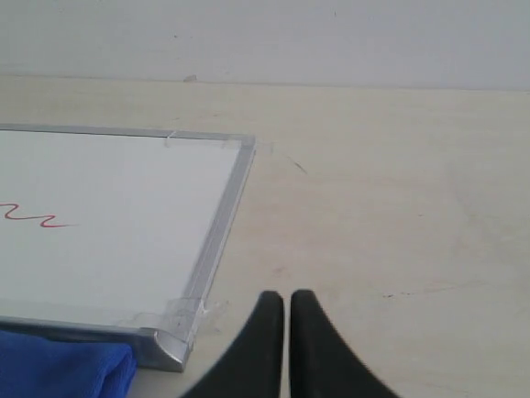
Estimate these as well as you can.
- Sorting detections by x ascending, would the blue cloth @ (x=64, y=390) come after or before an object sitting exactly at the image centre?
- before
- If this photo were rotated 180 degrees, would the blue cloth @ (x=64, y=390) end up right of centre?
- yes
